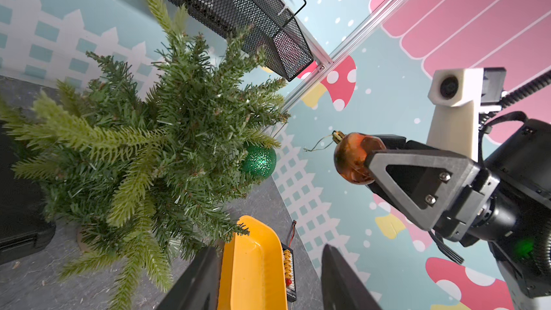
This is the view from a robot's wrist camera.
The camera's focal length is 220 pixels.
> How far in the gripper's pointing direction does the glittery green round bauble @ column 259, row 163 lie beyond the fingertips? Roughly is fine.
Roughly 17 centimeters.
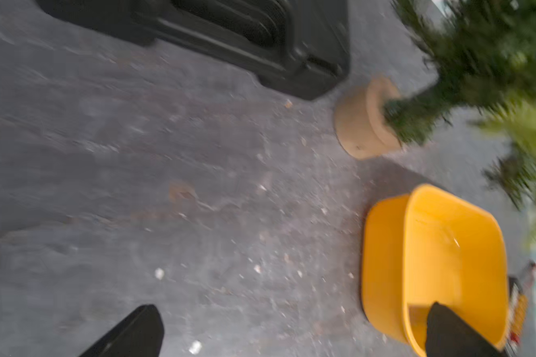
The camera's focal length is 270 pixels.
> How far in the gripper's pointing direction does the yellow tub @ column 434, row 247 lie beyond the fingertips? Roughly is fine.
Roughly 26 centimeters.
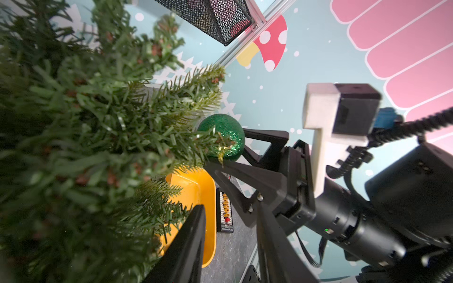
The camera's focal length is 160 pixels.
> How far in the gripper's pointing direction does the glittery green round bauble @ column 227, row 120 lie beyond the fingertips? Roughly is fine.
Roughly 9 centimeters.
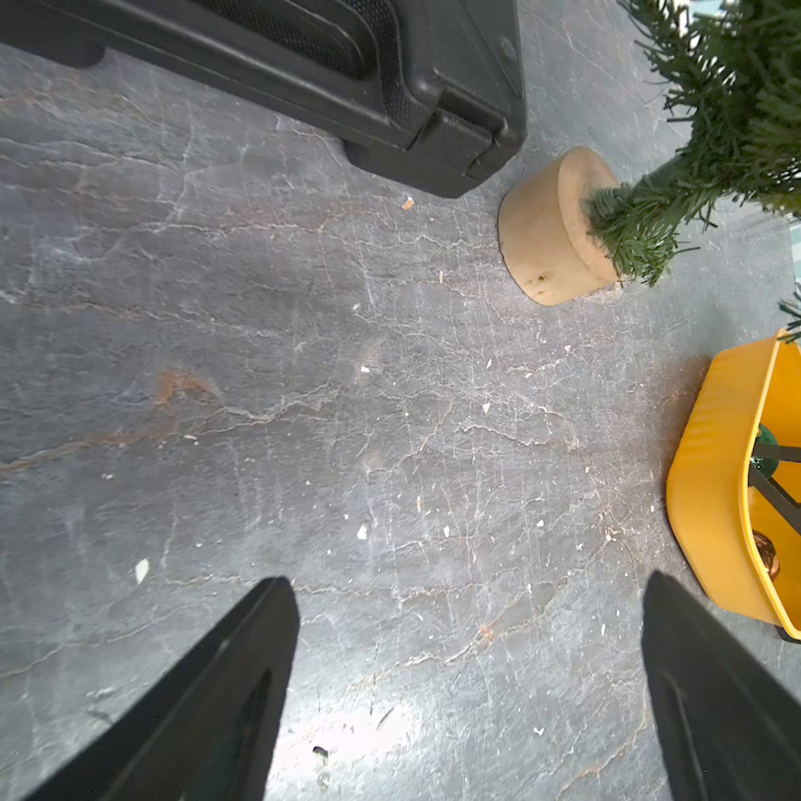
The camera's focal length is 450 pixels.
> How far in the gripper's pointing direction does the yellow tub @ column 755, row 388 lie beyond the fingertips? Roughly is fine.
Roughly 28 centimeters.
